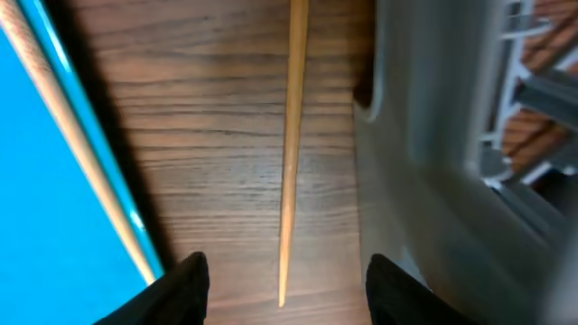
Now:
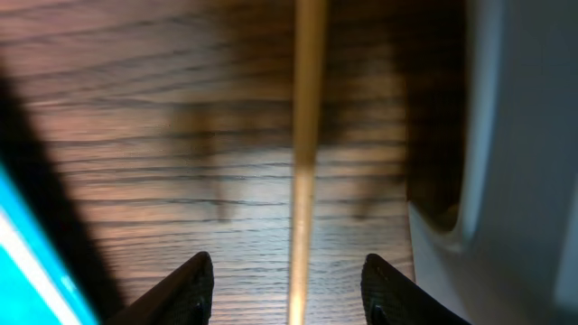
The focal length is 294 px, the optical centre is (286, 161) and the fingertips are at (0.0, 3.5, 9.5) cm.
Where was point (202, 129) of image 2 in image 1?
[222, 75]
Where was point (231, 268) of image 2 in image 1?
[238, 187]
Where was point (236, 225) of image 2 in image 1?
[242, 151]
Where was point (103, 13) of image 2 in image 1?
out of view
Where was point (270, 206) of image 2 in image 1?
[268, 136]
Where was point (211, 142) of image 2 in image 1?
[228, 85]
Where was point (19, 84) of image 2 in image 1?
[92, 38]
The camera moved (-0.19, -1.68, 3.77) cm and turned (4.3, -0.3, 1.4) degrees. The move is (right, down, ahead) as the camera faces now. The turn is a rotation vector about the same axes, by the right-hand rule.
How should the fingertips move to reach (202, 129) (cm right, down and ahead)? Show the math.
Match in image 1: (222, 75)
Lens distortion: small
Corrected for the turn = (222, 75) rotated by (-4.3, 0.3, -1.4) degrees = (223, 100)
Parallax in y = 100 - 129 = -29 px
Pixels from centre = 100 - 161 = -61 px
Depth = (focal length * move down - pixels from centre * move ahead) / parallax = (294 * (-1.68) - (-61) * 3.77) / (-29) = (-493.92 - (-229.97)) / (-29) = -263.95 / (-29) = 9.1 cm
Right of the camera = (x - centre x) * depth / focal length = (202 - 286) * 9.1 / 294 = -2.6 cm
Down from the camera = (y - centre y) * depth / focal length = (129 - 161) * 9.1 / 294 = -1.0 cm
Offset = (right, down, depth) - fingertips = (-2.6, -1.0, 9.1) - (0.0, 3.5, 9.5) = (-2.6, -4.5, -0.4) cm
Is that point where the fingertips would close? no
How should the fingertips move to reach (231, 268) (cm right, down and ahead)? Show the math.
Match in image 1: (238, 187)
Lens distortion: small
Corrected for the turn = (238, 187) rotated by (-4.3, 0.3, -1.4) degrees = (240, 211)
Parallax in y = 211 - 268 = -57 px
Pixels from centre = 211 - 161 = 50 px
Depth = (focal length * move down - pixels from centre * move ahead) / parallax = (294 * (-1.68) - 50 * 3.77) / (-57) = (-493.92 - 188.5) / (-57) = -682.42 / (-57) = 12.0 cm
Right of the camera = (x - centre x) * depth / focal length = (231 - 286) * 12.0 / 294 = -2.2 cm
Down from the camera = (y - centre y) * depth / focal length = (268 - 161) * 12.0 / 294 = 4.4 cm
Offset = (right, down, depth) - fingertips = (-2.2, 4.4, 12.0) - (0.0, 3.5, 9.5) = (-2.2, 0.9, 2.5) cm
Is that point where the fingertips would close? no
